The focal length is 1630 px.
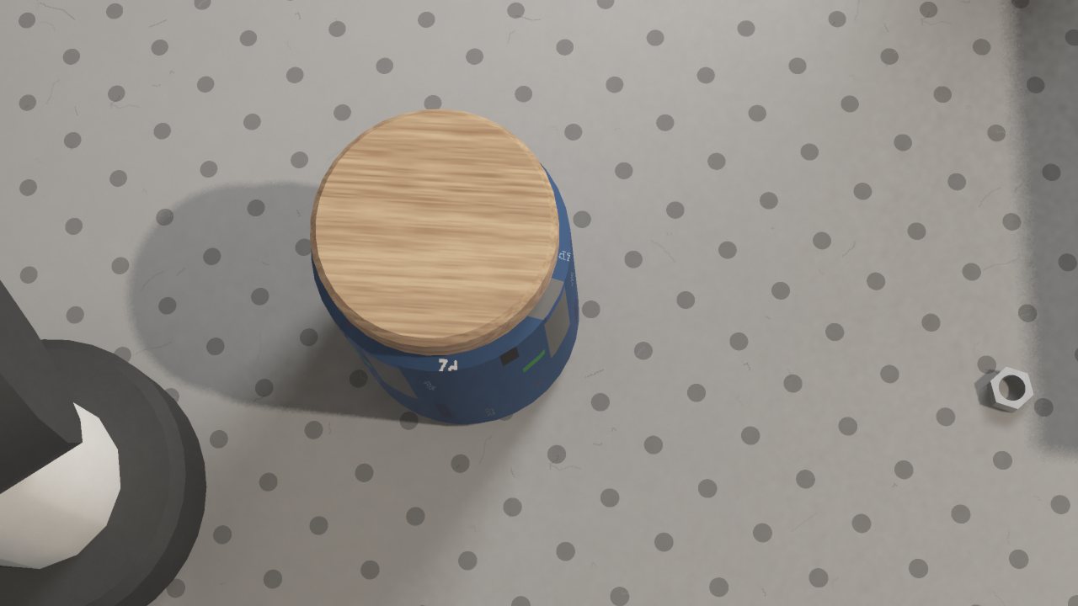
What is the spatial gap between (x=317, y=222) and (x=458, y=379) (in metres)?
0.063

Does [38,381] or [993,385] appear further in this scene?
[993,385]

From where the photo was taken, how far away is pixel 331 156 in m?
0.586

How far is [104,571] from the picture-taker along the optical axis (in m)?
0.517

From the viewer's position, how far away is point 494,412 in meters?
0.540

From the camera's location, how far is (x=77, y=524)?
49.9 cm

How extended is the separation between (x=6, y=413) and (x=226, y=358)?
18.7cm

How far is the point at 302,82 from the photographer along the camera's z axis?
59.4 centimetres

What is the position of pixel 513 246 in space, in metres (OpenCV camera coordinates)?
(-0.007, -0.016, 0.459)

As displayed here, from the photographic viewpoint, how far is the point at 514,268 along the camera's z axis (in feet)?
1.500

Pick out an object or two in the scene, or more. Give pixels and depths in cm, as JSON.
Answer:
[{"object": "jar", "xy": [447, 264], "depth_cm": 45.9}]

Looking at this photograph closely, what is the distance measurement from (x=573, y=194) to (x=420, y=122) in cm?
11.8

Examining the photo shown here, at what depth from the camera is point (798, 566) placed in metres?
0.540

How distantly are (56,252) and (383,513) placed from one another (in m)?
0.153

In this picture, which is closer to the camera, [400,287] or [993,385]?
[400,287]

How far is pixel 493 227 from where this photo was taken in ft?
1.511

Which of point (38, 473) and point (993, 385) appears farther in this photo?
point (993, 385)

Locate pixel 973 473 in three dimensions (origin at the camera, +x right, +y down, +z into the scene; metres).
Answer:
(0.146, 0.057, 0.545)
